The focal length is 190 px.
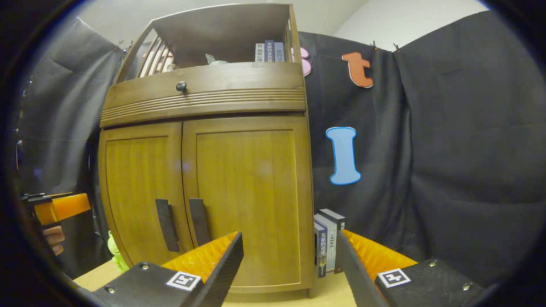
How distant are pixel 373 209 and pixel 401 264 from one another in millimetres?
867

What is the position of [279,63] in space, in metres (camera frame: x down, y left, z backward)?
(-0.284, -0.013, -0.449)

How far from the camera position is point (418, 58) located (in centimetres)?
68.9

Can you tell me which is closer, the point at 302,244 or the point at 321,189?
the point at 302,244

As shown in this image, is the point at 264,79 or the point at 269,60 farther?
the point at 269,60

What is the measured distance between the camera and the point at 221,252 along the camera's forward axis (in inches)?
4.37

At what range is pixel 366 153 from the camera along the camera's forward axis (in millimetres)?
812

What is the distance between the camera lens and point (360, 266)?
0.08 m

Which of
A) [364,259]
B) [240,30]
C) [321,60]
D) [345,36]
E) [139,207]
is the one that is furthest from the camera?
[345,36]

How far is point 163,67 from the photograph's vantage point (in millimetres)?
633

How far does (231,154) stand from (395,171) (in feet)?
2.79

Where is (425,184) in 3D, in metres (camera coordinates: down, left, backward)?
(0.180, -0.799, -0.706)

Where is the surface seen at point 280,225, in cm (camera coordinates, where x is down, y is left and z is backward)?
(19.0, -1.6, -39.8)

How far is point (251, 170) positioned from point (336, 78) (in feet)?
2.52

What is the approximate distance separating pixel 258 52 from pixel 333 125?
51.2 cm

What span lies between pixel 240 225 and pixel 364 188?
66.2 centimetres

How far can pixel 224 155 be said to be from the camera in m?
0.41

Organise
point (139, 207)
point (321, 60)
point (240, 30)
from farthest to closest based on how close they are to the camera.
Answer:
point (321, 60), point (240, 30), point (139, 207)

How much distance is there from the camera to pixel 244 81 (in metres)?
0.44

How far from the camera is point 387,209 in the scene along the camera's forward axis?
0.79m

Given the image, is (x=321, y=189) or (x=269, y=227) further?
(x=321, y=189)

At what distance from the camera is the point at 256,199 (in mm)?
401

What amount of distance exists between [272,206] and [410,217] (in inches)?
35.57
